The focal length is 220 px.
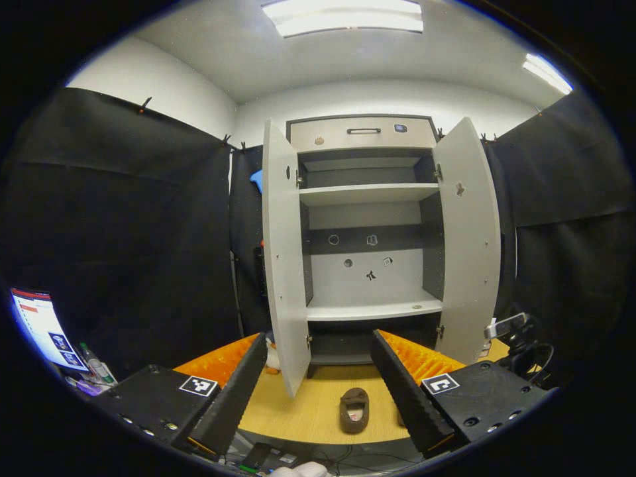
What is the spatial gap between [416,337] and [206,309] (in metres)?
1.11

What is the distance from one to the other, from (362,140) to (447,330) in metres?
0.76

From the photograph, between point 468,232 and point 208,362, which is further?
point 468,232

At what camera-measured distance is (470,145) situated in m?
0.36

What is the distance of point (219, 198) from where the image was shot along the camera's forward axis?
4.248ft

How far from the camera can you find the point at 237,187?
1.41 m

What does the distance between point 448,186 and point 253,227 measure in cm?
119.0

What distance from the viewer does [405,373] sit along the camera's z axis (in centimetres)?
8.4

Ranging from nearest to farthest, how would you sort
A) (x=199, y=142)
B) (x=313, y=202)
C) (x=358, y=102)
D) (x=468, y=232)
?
1. (x=468, y=232)
2. (x=313, y=202)
3. (x=199, y=142)
4. (x=358, y=102)

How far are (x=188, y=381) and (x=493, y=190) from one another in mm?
534

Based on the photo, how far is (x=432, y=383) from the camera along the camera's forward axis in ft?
0.21

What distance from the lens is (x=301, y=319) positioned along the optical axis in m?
0.58

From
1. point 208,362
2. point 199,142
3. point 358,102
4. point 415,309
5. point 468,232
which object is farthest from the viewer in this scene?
point 358,102

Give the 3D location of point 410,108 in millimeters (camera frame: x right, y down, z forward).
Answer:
(847, -1360, 1471)

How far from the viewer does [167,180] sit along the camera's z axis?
88.9 centimetres

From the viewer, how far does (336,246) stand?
90.0cm

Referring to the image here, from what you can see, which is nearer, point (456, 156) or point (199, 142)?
point (456, 156)

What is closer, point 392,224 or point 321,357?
point 321,357

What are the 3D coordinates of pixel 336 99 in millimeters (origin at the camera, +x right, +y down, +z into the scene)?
(173, -1523, 1632)

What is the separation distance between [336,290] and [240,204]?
96.1 centimetres

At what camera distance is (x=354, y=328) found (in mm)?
893

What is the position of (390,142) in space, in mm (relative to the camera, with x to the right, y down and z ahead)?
(245, -370, 623)

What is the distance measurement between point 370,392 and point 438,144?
39.50 inches
